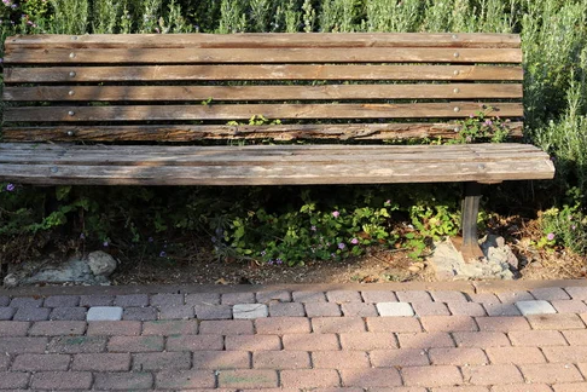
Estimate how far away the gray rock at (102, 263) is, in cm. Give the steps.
Edge pixels: (87, 263), (117, 263)
Real size ~ 14.1 cm
Size in the image = 117 - 87 = 30 px
Focal length ~ 890 px
Depth = focal length * real size / size in the image = 890 * 14.1 / 30 = 418.3 cm
